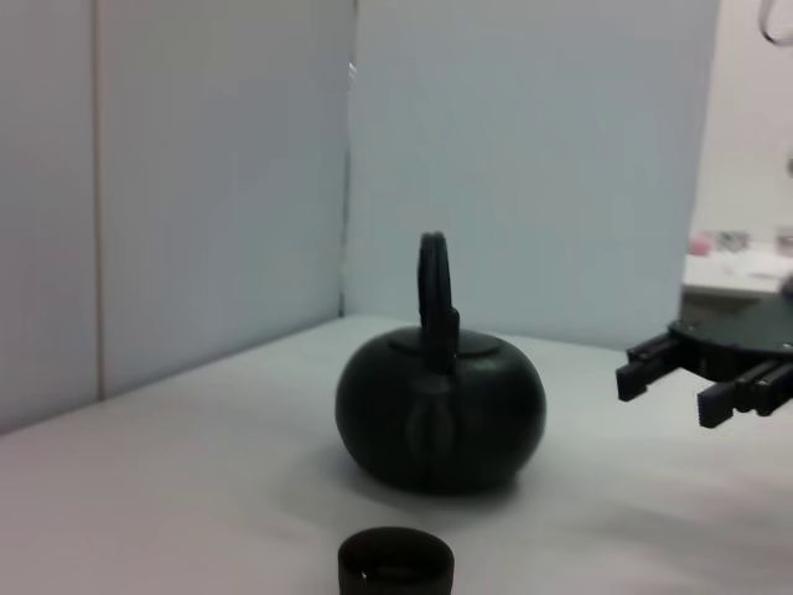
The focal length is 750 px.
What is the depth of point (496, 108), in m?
0.855
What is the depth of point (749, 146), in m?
2.087
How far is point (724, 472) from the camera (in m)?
0.509
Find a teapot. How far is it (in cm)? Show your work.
Pixel: (441, 402)
Opposite edges: (376, 337), (541, 434)
Span in the image = sqrt((541 - 376)^2 + (434 - 337)^2) = 191 px
Real span: about 11.8 cm
Distance = focal length * real span / span in the image = 750 * 11.8 / 191 = 46.3 cm
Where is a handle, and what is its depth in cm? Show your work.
Pixel: (439, 316)
Opposite edges: (431, 234), (444, 373)
Span in the image = sqrt((444 - 431)^2 + (373 - 234)^2) = 140 px
Real span: about 8.2 cm
Distance = focal length * real span / span in the image = 750 * 8.2 / 140 = 43.9 cm
